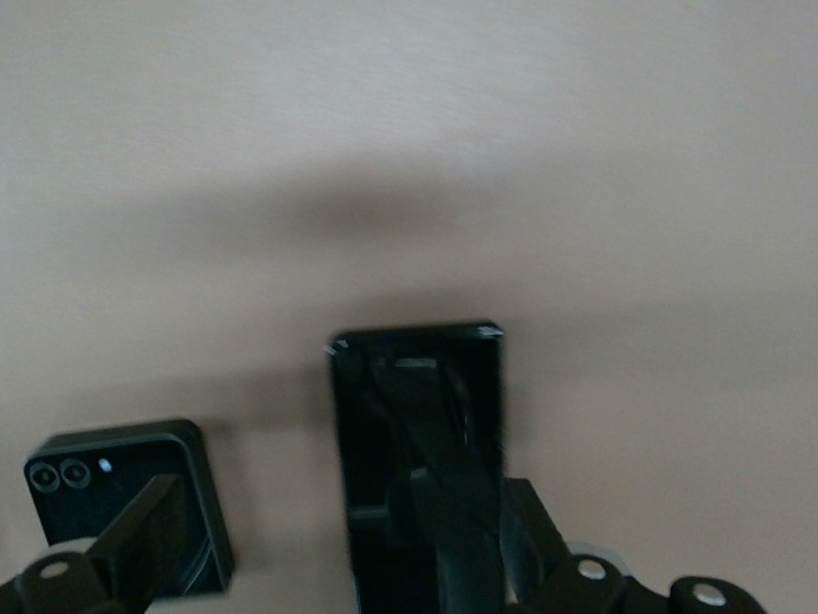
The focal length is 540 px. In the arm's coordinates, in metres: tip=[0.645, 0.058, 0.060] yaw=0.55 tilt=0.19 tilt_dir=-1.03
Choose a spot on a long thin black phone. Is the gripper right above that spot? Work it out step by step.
Long thin black phone: at (409, 421)
Where the gripper would land: (352, 399)
Gap right in the image ≈ 0.023 m
Gap up in the image ≈ -0.011 m
Image right, in the arm's axes = (cos(yaw), sin(yaw)) = (cos(0.55), sin(0.55)) = (0.853, 0.523)
Image up, in the arm's axes = (-sin(yaw), cos(yaw)) = (-0.523, 0.853)
Move = gap right · image right + gap up · image up = 0.023 · (0.853, 0.523) + (-0.011) · (-0.523, 0.853) = (0.025, 0.003) m
New position = tip + move = (0.645, 0.058) + (0.025, 0.003) = (0.670, 0.061) m
Distance to move = √(0.025² + 0.003²) = 0.025 m
Lined up (within 0.02 m)? 0.025 ≥ 0.02, so no
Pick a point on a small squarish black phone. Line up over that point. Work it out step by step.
Small squarish black phone: at (97, 481)
Where the gripper would land: (352, 399)
Gap right in the image ≈ -0.109 m
Gap up in the image ≈ -0.034 m
Image right, in the arm's axes = (cos(yaw), sin(yaw)) = (cos(0.55), sin(0.55)) = (0.853, 0.523)
Image up, in the arm's axes = (-sin(yaw), cos(yaw)) = (-0.523, 0.853)
Move = gap right · image right + gap up · image up = -0.109 · (0.853, 0.523) + (-0.034) · (-0.523, 0.853) = (-0.075, -0.086) m
New position = tip + move = (0.645, 0.058) + (-0.075, -0.086) = (0.570, -0.028) m
Distance to move = √((-0.075)² + (-0.086)²) = 0.114 m
Already lined up (within 0.02 m)? 0.114 ≥ 0.02, so no
